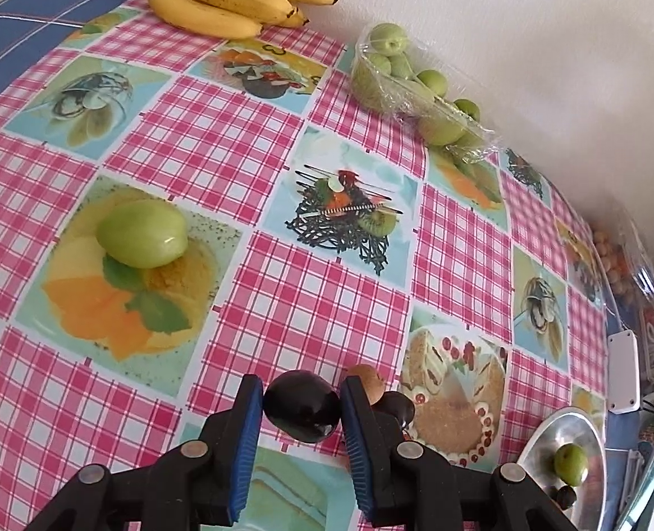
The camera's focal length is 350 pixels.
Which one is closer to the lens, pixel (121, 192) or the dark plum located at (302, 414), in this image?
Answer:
the dark plum located at (302, 414)
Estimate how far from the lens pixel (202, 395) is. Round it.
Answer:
17 cm
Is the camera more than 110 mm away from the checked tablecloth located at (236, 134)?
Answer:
yes
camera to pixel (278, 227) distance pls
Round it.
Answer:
23 cm
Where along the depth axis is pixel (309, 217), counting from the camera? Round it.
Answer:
25 cm
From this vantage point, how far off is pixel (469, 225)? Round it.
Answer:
31 cm
